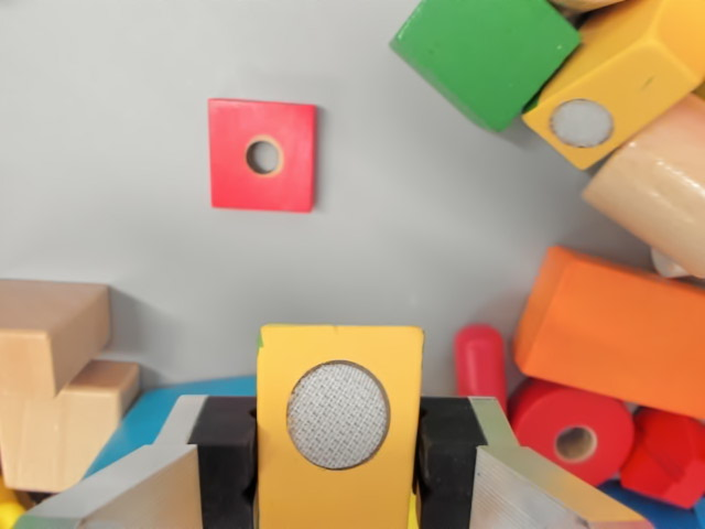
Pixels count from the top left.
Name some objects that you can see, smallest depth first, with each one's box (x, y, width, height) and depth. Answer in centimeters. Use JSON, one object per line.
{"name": "green block", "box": [391, 0, 188, 130], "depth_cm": 15.5}
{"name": "natural wooden block", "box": [583, 95, 122, 183], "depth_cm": 15.9}
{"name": "natural wooden block", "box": [0, 280, 110, 118], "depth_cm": 16.8}
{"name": "red square block", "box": [208, 99, 108, 114], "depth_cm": 18.4}
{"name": "orange block", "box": [514, 247, 191, 171], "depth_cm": 19.3}
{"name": "blue block", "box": [86, 376, 170, 101], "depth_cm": 19.5}
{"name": "natural wooden block", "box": [0, 360, 139, 133], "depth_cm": 20.1}
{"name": "red square block", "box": [621, 410, 84, 98], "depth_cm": 20.4}

